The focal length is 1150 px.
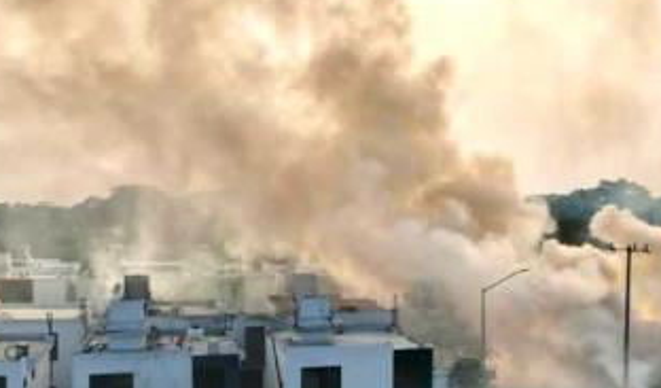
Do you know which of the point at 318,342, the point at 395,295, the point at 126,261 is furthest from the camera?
the point at 126,261

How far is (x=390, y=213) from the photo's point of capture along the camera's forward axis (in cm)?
5019

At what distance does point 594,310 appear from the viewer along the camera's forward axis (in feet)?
164

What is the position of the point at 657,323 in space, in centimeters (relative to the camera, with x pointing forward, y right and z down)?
(4897, 1429, 566)

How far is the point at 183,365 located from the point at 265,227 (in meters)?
21.1

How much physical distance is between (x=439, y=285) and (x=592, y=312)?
23.0 feet

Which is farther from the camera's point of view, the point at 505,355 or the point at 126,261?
the point at 126,261

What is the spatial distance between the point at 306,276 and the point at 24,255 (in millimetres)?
35056

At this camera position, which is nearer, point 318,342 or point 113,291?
point 318,342

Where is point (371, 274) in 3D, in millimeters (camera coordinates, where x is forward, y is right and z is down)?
(51221, 1857, 3582)

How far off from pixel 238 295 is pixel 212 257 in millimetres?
15482

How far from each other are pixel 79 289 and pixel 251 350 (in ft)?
61.3

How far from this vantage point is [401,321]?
5527cm

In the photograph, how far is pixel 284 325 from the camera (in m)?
40.3

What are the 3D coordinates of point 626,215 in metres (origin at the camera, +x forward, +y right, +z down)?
(51.03, 13.36, 0.95)

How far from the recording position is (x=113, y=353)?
33.7 meters

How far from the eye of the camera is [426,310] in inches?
2114

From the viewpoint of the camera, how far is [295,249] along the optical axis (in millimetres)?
55442

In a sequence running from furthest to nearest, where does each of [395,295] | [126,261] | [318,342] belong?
[126,261], [395,295], [318,342]

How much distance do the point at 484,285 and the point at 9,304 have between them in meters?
20.2

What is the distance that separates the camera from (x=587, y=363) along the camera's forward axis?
50.0 metres

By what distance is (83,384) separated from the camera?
108ft
